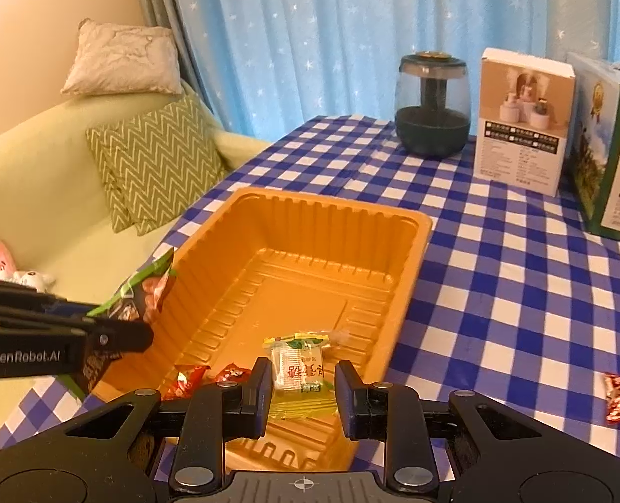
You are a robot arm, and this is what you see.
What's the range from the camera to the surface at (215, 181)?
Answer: 122.9 centimetres.
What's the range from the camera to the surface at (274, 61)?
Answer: 110.7 centimetres.
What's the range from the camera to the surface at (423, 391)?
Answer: 27.2 centimetres.
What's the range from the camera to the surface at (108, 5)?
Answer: 115.6 centimetres.
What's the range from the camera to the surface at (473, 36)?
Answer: 65.2 centimetres.
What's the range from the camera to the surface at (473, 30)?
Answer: 64.3 centimetres.
